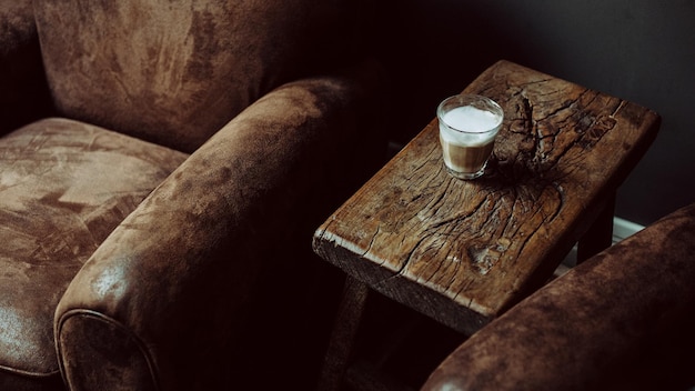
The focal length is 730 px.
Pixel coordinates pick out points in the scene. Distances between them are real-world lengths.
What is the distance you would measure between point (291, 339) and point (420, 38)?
84 cm

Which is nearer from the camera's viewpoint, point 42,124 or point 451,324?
point 451,324

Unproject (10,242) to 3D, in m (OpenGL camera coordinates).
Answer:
(-0.60, -0.08, -1.30)

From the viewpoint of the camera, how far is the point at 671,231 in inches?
41.3

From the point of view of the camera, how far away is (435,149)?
4.19 feet

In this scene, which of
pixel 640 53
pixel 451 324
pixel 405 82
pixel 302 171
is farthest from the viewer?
pixel 405 82

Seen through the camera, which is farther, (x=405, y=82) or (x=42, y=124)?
(x=405, y=82)

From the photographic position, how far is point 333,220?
1131 mm

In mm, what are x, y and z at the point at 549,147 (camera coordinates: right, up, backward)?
(350, 84, -1269)

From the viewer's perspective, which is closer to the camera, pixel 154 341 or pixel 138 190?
pixel 154 341

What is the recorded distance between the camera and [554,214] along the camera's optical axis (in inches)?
45.0

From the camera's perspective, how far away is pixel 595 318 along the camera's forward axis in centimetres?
91

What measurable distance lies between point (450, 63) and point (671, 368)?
1077 mm

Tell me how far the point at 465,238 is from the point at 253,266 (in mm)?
335

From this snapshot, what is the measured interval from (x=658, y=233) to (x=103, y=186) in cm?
102

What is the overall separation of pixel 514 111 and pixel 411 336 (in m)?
0.57

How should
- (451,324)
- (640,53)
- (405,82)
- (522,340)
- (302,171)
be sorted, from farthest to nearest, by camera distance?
(405,82), (640,53), (302,171), (451,324), (522,340)

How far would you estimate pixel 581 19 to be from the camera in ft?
5.34

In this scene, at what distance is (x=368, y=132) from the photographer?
1.48 m

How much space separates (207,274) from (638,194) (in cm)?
117

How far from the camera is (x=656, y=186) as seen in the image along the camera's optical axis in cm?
175

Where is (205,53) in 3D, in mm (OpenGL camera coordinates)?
(-290, 290, -1497)

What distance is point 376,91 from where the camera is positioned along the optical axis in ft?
4.96
